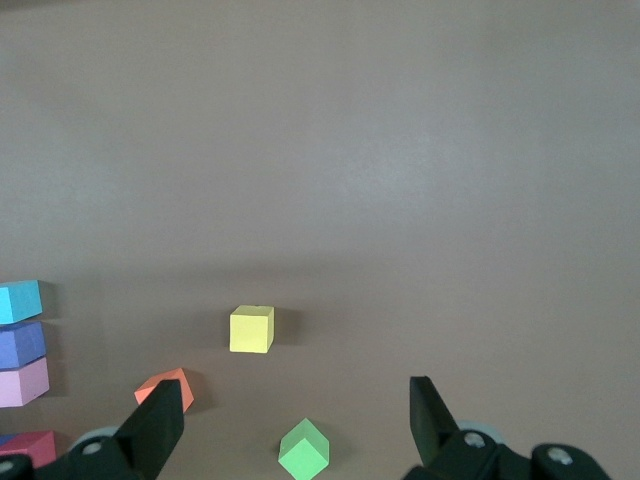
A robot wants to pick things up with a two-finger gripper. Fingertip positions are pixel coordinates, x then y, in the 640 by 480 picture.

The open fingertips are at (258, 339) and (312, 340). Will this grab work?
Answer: No

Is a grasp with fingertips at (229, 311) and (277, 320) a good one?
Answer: Yes

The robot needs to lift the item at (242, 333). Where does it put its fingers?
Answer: [[228, 326], [277, 329]]

